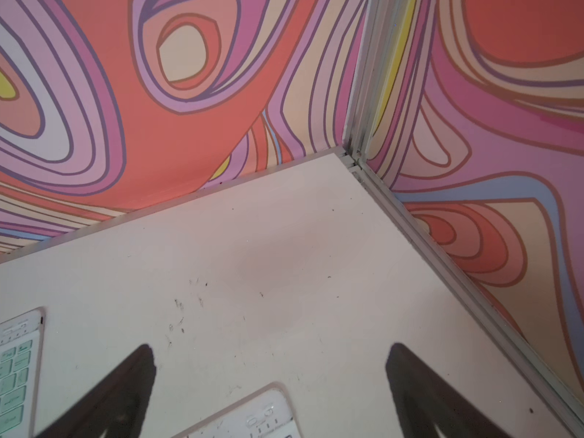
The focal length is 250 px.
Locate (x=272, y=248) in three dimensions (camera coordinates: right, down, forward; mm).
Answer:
(-28, 38, 336)

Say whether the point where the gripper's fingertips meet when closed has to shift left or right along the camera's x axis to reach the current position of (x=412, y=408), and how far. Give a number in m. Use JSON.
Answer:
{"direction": "right", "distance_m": 0.048}

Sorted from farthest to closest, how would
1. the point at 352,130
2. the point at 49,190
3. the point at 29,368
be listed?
the point at 352,130 → the point at 49,190 → the point at 29,368

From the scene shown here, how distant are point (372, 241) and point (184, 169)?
0.31m

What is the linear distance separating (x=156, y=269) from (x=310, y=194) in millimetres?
248

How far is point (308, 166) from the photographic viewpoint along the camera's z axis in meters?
0.44

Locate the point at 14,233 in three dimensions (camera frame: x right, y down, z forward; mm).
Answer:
(-428, 21, 338)

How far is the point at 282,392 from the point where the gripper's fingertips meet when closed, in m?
0.18

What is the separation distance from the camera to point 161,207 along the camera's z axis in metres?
0.38

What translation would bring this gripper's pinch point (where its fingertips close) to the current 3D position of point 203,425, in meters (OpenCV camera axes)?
(-0.074, 0.126, 0.123)

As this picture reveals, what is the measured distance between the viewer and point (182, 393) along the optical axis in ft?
0.76

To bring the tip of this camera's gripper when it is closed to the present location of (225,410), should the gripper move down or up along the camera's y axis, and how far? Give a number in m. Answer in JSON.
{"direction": "down", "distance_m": 0.117}

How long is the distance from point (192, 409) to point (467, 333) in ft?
0.96

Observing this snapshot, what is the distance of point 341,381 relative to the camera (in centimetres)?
24.7

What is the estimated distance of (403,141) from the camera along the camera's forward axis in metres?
0.37

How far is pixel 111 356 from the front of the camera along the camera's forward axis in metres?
0.25

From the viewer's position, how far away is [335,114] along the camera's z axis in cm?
43.4

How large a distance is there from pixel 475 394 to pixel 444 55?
0.32 m

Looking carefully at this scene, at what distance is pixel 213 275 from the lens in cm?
30.9

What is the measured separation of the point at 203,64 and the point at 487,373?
0.45m

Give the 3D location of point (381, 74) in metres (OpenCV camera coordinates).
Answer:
(0.128, -0.194, 0.367)

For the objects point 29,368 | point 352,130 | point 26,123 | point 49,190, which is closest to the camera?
point 29,368

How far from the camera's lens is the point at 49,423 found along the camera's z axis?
0.691 ft

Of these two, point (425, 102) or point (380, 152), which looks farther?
point (380, 152)

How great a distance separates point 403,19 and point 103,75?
36.7cm

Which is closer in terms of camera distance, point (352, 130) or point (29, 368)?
point (29, 368)

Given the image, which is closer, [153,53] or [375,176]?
[153,53]
